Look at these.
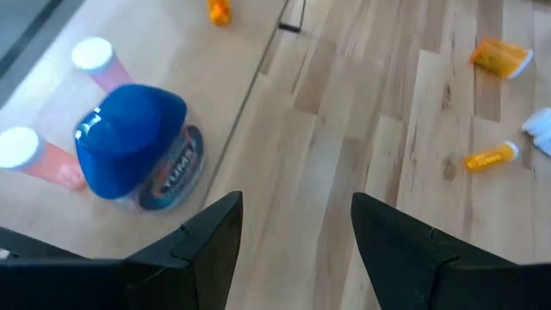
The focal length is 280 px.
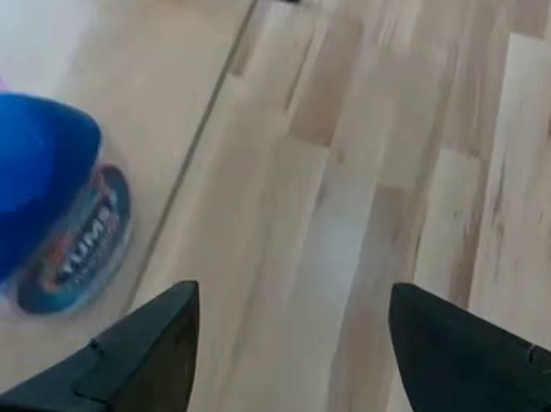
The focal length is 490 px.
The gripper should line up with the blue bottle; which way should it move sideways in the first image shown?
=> Left.
